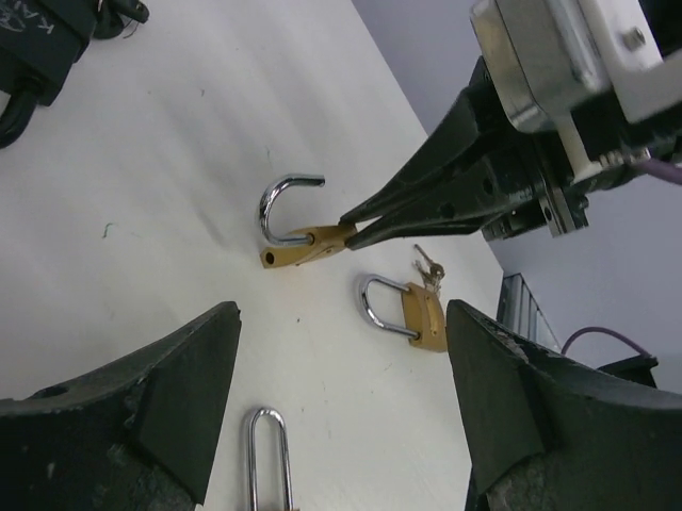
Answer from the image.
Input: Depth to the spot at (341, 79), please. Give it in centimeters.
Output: About 44.5 cm from the camera.
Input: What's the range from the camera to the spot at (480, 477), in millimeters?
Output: The camera is 110 mm from the spot at (480, 477).
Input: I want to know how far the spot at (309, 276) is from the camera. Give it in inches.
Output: That's 11.0 in.
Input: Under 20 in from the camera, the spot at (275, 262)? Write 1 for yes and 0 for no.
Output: 1
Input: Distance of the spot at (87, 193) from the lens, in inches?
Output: That's 7.2 in.
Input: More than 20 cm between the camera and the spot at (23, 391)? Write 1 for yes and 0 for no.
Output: 0
